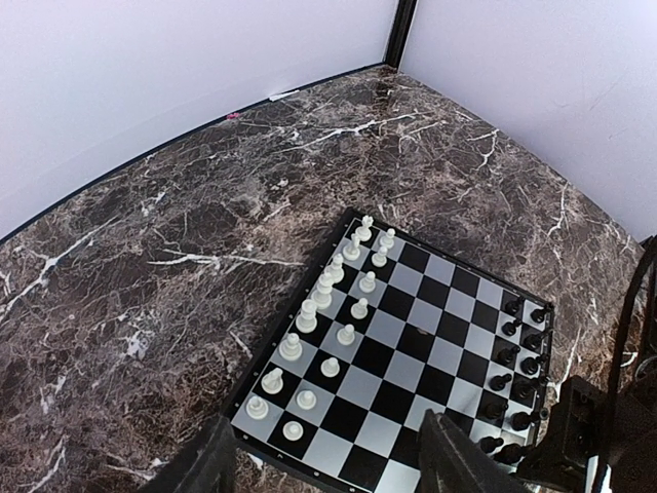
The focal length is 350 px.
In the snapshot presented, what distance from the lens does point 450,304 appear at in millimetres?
345

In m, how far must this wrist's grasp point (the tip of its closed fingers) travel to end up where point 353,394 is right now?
0.203

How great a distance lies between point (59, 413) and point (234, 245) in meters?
0.256

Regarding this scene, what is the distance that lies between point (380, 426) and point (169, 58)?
1.655ft

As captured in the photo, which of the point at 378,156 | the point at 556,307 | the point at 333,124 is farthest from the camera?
the point at 333,124

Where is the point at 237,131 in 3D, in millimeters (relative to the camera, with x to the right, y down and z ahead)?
(-122, -173, 499)

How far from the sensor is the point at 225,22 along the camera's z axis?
1.403 feet

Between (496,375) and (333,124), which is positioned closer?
(496,375)

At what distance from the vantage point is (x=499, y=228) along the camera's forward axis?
44.7cm

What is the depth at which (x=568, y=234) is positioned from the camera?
0.463 meters

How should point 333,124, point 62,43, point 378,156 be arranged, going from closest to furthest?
point 62,43
point 378,156
point 333,124

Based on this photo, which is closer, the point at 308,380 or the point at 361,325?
the point at 308,380

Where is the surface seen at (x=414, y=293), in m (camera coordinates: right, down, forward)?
(0.097, 0.046, 0.349)

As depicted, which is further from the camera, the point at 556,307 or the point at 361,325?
the point at 556,307

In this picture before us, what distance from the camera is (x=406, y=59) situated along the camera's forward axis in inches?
30.12

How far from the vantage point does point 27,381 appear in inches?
9.76

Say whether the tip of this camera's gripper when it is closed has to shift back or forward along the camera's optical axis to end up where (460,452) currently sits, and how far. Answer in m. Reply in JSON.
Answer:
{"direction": "back", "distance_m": 0.025}

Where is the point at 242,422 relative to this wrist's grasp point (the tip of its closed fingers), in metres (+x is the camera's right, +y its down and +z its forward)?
(-0.064, 0.086, 0.163)

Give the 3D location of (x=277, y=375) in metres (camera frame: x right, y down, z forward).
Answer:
(-0.032, 0.097, 0.256)

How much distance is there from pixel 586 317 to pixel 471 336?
8.35 inches

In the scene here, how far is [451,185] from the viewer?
487 mm

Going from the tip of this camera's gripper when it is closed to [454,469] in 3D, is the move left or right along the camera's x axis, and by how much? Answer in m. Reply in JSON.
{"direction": "right", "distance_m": 0.027}

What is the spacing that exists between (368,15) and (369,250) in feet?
1.811

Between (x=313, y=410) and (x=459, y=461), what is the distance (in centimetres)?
22.5

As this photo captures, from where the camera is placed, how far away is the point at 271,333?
0.305m

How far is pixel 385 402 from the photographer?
279 mm

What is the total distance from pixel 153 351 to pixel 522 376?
363mm
